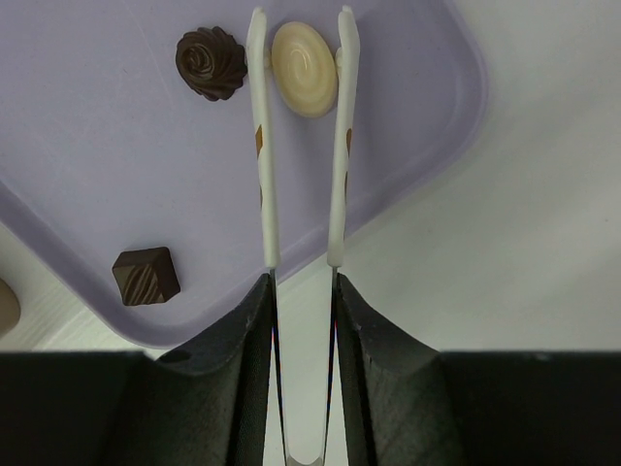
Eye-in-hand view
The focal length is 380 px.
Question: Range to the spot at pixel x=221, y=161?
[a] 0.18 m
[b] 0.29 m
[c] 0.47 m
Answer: a

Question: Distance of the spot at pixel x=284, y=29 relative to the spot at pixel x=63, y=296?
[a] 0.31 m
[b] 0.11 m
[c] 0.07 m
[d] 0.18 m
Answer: d

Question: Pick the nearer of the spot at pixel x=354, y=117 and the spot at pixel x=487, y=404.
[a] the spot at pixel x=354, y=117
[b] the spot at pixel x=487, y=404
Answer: b

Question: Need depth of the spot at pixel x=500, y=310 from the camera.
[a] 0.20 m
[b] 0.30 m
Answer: a

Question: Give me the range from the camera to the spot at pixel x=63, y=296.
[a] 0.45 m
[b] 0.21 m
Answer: b

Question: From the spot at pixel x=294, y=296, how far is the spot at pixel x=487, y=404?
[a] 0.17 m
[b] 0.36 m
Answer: a

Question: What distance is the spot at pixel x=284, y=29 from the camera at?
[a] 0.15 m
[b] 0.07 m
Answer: a

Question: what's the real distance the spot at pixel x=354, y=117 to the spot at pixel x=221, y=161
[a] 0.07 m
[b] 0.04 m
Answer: a

